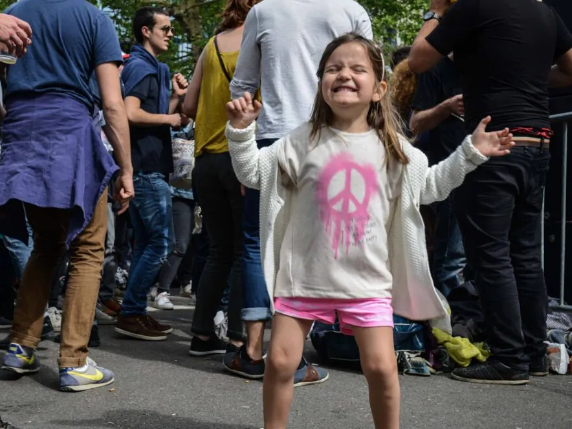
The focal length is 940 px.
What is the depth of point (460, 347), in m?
5.18
